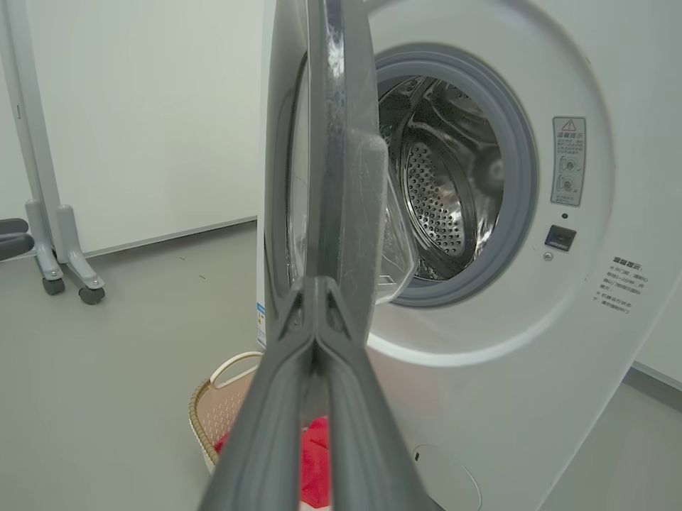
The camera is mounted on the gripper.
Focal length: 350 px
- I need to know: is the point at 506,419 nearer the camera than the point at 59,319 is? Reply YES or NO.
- YES
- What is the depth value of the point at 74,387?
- 602 millimeters
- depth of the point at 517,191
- 373 millimeters
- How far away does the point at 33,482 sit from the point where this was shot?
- 430 millimeters
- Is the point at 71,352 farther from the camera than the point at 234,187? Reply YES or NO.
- NO
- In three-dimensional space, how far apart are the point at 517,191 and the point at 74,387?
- 801 millimeters
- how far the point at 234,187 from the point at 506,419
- 1045 millimeters
